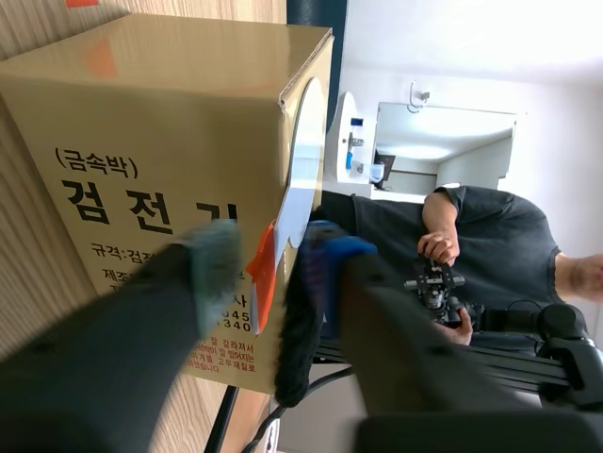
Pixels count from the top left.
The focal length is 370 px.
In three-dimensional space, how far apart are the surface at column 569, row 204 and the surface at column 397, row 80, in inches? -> approx. 58.3in
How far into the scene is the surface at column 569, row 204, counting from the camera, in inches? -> approx. 99.2in
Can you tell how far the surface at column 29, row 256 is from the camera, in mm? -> approx. 149mm
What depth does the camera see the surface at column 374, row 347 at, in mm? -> approx. 77mm
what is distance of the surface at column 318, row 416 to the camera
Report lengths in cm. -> approx. 271.3cm
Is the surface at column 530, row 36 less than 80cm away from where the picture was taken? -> no
